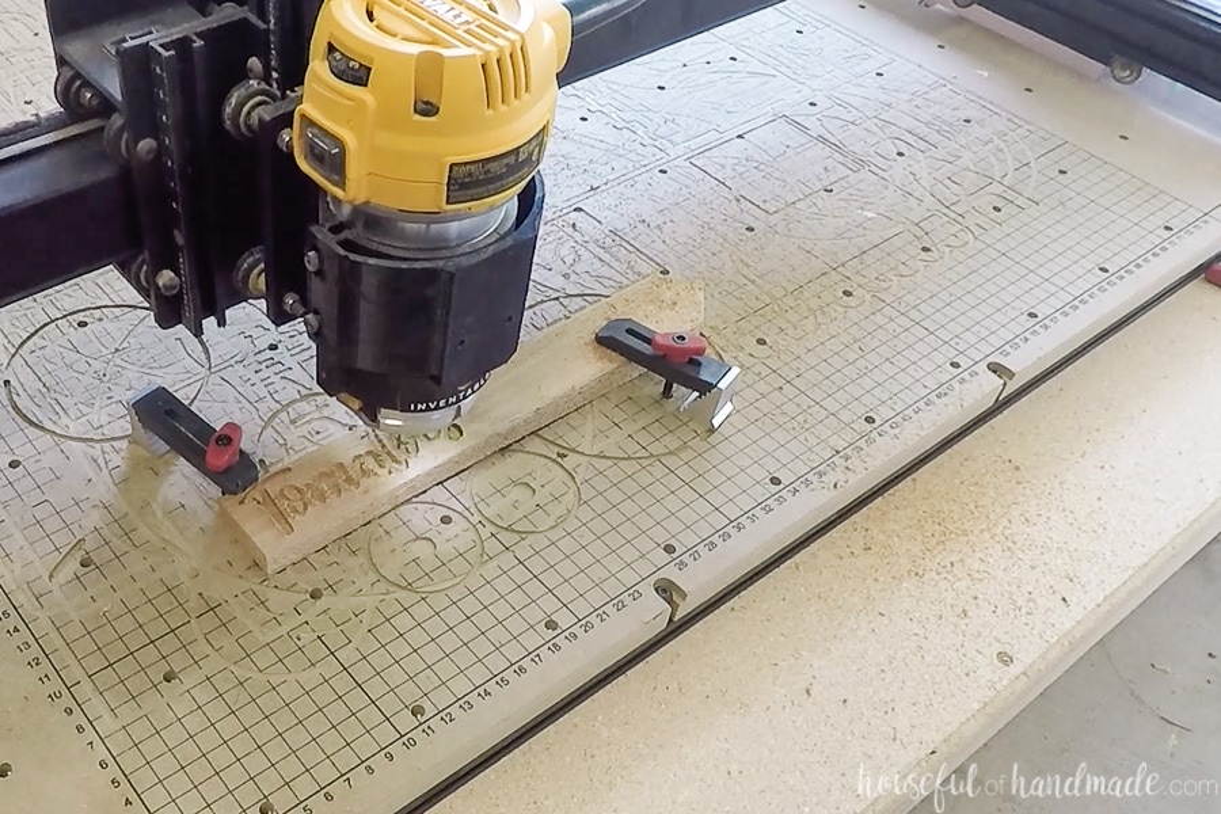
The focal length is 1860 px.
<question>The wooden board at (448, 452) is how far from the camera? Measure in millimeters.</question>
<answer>944</answer>
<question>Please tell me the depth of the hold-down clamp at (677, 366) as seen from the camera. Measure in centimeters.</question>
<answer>98.3</answer>
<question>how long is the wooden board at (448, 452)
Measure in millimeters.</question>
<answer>264</answer>
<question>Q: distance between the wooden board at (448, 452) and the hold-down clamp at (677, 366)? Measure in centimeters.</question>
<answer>13.2</answer>
